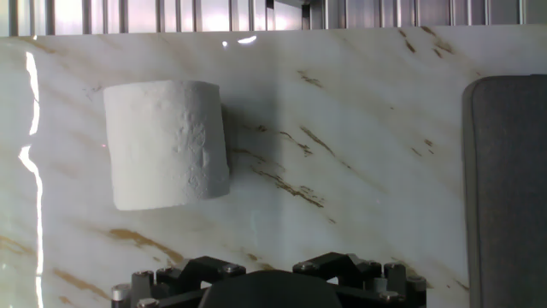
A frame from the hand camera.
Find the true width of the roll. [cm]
9.8

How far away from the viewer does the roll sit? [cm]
32.3

